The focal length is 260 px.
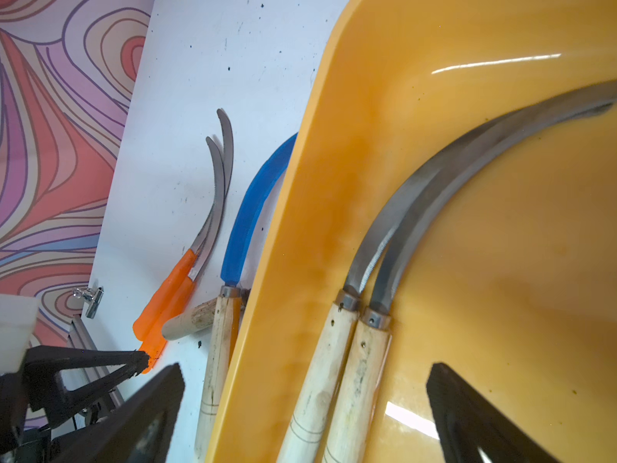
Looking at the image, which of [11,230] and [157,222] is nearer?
[157,222]

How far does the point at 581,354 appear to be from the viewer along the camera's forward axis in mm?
117

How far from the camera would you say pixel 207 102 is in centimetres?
35.4

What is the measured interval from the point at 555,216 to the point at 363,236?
0.327ft

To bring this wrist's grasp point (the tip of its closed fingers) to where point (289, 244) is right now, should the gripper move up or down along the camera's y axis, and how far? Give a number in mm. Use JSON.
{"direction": "up", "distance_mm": 44}

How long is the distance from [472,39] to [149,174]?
45.8 cm

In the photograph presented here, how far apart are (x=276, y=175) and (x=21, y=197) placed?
0.542 metres

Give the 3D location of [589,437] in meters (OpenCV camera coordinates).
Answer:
(0.122, 0.084, 0.113)

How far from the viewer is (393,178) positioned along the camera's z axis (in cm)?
17.5

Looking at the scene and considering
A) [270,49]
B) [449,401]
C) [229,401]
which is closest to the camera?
[449,401]

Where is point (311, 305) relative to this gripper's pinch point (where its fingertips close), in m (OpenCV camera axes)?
(0.001, -0.004, 0.082)

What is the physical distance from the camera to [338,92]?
0.136 meters

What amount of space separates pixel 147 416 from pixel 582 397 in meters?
0.175

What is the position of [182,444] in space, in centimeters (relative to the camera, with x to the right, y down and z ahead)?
(-14.1, 22.1, 28.7)

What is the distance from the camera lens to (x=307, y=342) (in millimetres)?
183

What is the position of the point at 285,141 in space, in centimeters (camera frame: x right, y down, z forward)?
(-2.1, -7.8, 24.0)

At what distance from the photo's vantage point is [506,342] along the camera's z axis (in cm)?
13.2

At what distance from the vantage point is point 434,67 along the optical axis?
16.0 cm

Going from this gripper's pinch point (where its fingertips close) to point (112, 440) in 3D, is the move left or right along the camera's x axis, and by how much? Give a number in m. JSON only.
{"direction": "left", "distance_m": 0.048}

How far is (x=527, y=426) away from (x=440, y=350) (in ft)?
0.148

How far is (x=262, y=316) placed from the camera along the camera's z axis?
15.0 centimetres

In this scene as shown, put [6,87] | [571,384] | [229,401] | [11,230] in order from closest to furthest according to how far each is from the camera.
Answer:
[571,384] → [229,401] → [6,87] → [11,230]

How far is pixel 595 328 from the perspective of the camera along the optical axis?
0.115 meters

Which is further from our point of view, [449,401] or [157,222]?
[157,222]

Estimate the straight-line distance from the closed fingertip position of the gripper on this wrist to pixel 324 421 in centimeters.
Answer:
8.9

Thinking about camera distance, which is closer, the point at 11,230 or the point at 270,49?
the point at 270,49
